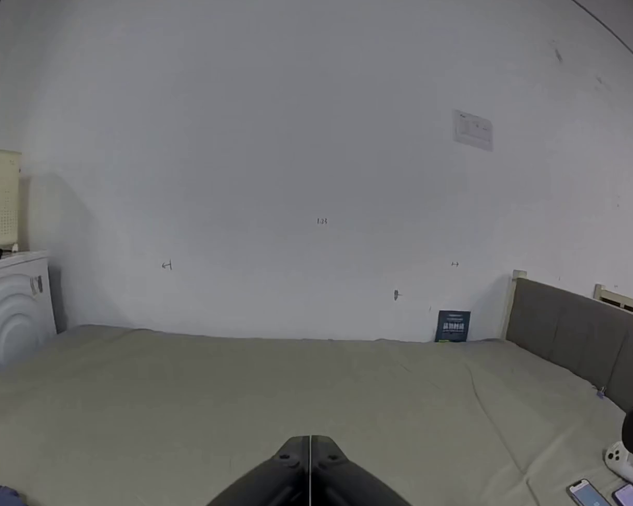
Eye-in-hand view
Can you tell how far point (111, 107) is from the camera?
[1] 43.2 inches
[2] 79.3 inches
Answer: 1
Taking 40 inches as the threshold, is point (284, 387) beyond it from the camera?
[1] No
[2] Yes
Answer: 1
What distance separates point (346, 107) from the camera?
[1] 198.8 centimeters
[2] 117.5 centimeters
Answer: 2
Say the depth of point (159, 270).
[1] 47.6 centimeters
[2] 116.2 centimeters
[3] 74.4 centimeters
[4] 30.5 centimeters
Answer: 2
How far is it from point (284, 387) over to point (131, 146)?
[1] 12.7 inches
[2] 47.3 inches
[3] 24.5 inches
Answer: 2
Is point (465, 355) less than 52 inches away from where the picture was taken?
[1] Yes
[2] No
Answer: 1
